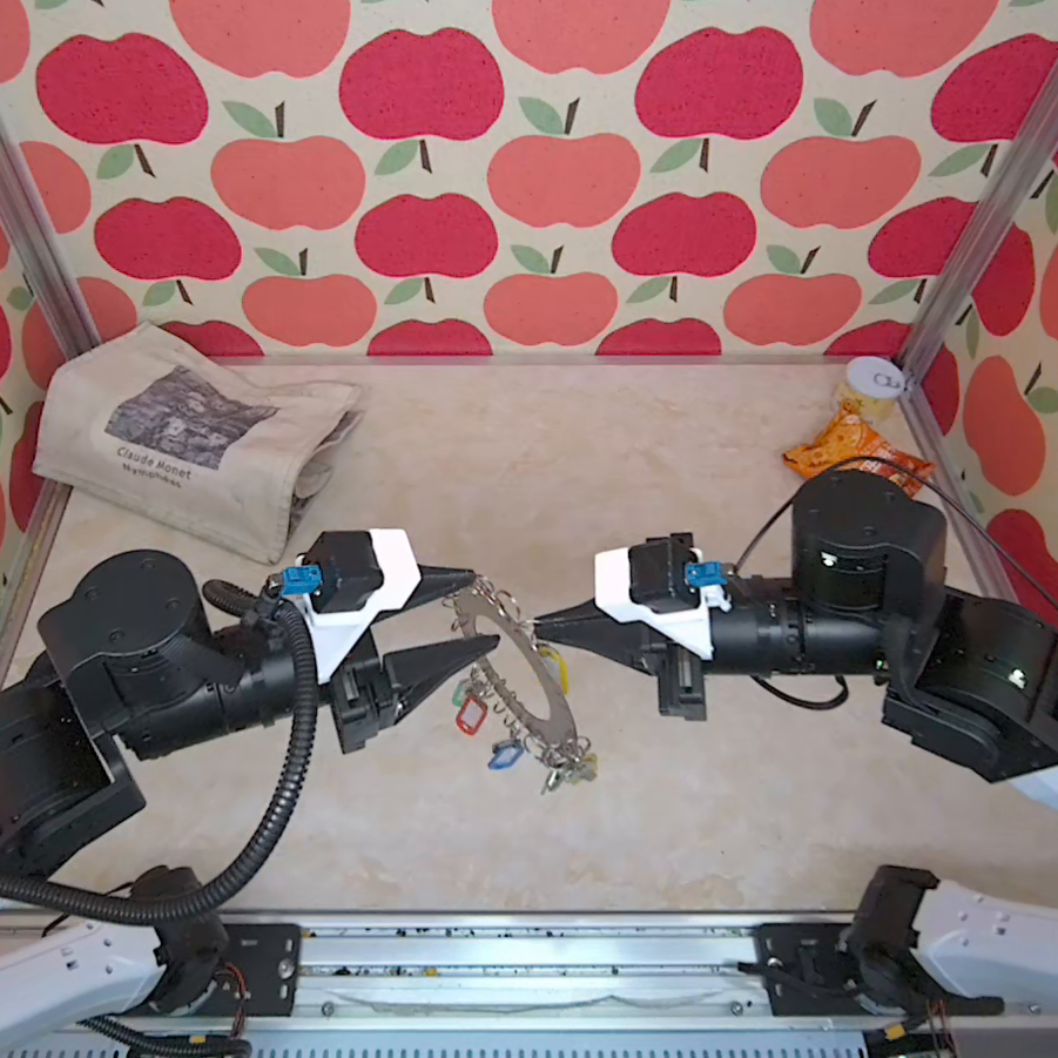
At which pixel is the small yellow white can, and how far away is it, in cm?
(871, 381), 113.7 cm
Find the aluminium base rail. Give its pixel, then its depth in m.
(598, 1010), 0.736 m
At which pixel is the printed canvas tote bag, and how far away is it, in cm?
(152, 425), 106.1 cm
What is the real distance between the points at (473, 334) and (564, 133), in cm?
33.0
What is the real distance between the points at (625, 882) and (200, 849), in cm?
40.6
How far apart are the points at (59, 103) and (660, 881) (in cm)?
104.4
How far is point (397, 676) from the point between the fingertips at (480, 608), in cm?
8.1
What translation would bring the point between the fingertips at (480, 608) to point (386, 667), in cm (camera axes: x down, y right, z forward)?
1.9, -5.1, -6.2
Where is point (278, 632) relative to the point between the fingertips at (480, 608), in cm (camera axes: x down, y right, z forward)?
0.3, -11.1, -4.9
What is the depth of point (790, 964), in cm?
74.4
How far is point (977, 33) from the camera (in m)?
0.92
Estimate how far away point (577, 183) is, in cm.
107.4
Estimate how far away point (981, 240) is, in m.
1.08
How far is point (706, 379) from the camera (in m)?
1.22
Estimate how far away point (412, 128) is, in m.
1.02
